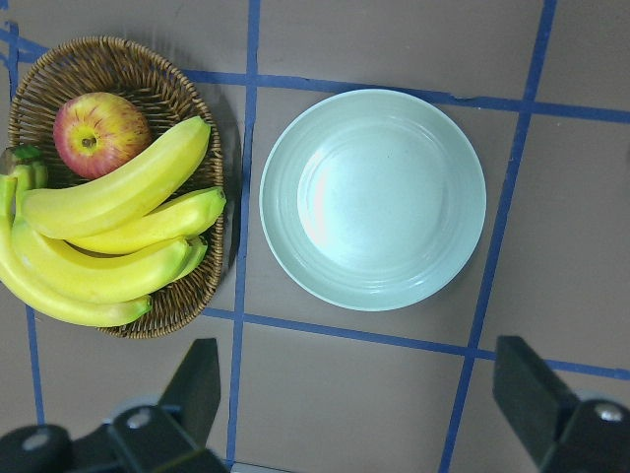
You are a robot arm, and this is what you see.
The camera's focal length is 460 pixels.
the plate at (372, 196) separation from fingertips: 27.0 cm
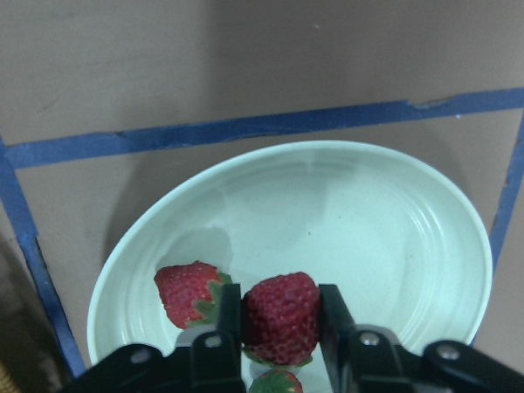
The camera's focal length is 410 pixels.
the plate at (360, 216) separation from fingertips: 6.2 cm
